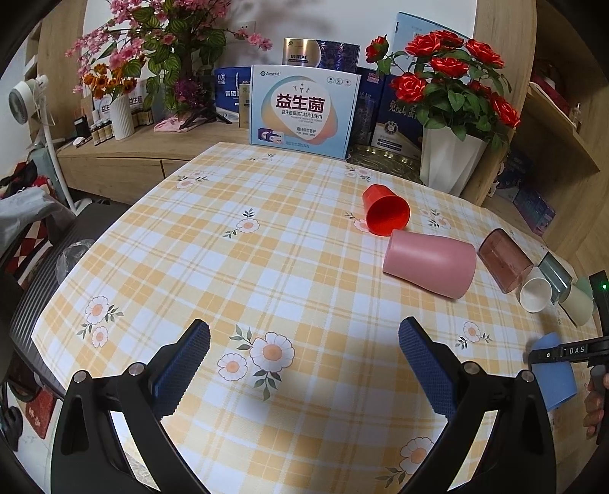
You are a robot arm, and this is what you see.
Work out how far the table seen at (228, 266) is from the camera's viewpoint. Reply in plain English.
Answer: 26.1 cm from the camera.
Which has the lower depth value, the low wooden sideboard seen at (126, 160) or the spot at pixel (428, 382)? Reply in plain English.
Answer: The closer one is the spot at pixel (428, 382).
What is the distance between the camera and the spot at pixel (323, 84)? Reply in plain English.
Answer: The depth is 45.2 cm.
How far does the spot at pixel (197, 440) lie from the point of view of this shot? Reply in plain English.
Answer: It's roughly 12.9 cm from the lens.
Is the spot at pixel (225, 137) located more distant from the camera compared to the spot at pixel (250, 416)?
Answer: yes
